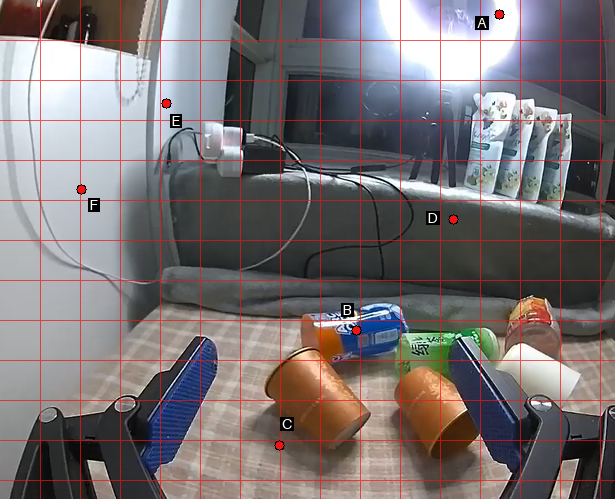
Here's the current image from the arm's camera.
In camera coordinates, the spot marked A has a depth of 357 mm.
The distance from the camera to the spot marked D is 415 mm.
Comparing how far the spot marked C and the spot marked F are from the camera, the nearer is the spot marked C.
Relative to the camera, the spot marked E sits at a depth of 461 mm.
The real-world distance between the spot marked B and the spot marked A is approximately 599 mm.
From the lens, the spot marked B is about 338 mm away.
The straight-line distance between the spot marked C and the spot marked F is 379 mm.
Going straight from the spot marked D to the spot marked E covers 513 mm.
